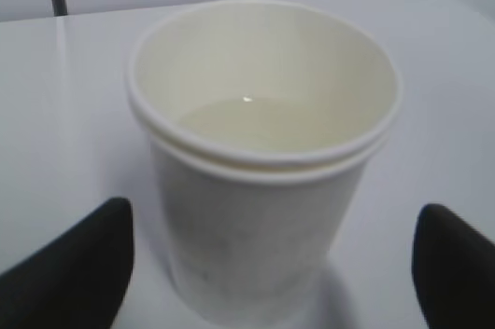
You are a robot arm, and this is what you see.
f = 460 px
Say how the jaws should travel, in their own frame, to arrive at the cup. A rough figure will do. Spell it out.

left: zero inches, up: one inch, forward: two inches

